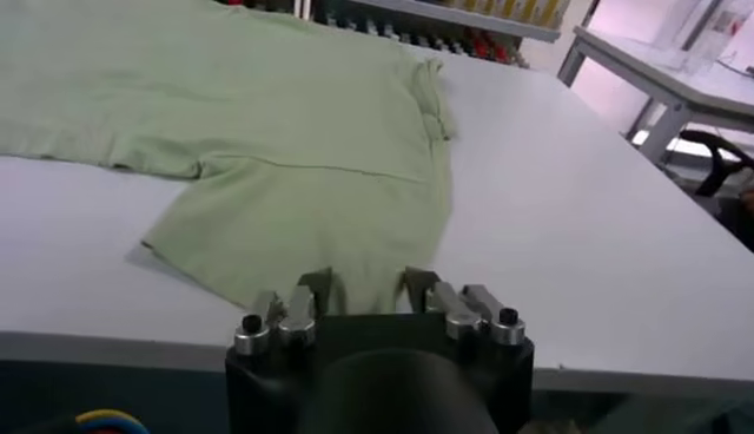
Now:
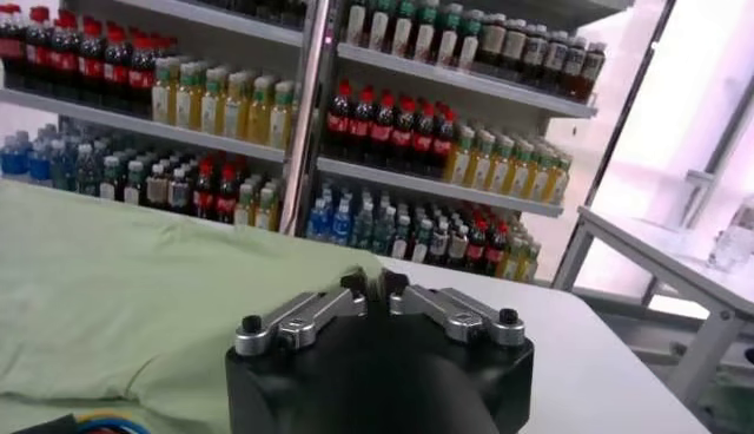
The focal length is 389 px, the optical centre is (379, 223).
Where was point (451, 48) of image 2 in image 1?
out of view
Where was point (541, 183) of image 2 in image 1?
[542, 5]
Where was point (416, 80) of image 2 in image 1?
out of view
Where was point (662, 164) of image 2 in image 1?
out of view
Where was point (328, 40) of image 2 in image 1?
out of view
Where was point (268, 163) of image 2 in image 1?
out of view
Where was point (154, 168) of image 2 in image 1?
out of view
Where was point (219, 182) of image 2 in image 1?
out of view
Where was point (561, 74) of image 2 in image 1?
out of view
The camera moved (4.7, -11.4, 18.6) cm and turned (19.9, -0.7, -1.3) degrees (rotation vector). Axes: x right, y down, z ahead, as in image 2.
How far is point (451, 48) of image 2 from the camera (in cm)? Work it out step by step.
Same point in image 1: out of view, so can't triangulate
Estimated depth ~ 123.2 cm
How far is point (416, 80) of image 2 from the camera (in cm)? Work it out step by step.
Same point in image 1: out of view, so can't triangulate
Estimated depth ~ 150.4 cm
